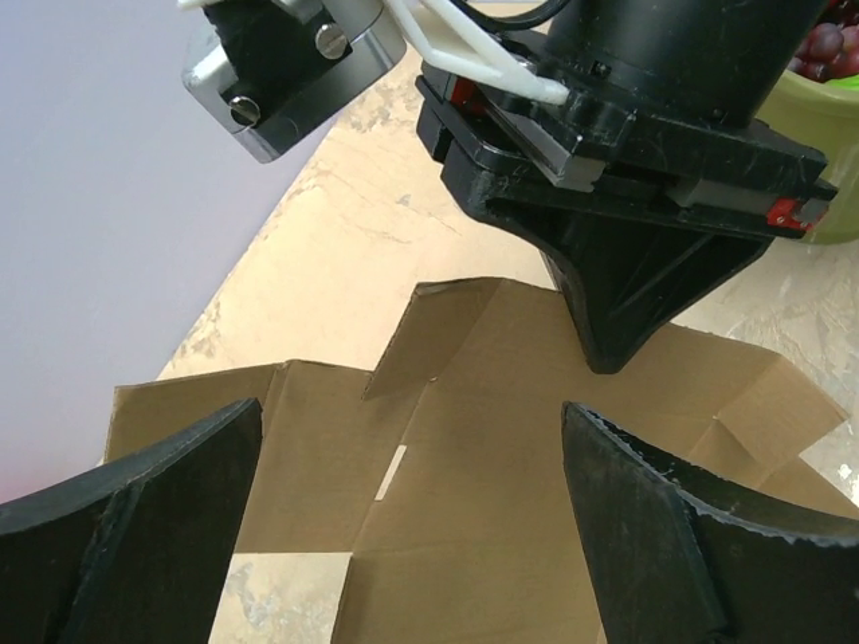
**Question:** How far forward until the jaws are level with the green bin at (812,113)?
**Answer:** 21.6 cm.

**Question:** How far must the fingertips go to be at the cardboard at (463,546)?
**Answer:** 11.6 cm.

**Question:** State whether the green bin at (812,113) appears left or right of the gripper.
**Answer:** Right.

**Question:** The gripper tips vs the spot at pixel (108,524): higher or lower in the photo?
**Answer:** Higher.

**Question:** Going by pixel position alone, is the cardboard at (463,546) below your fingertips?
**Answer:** Yes.

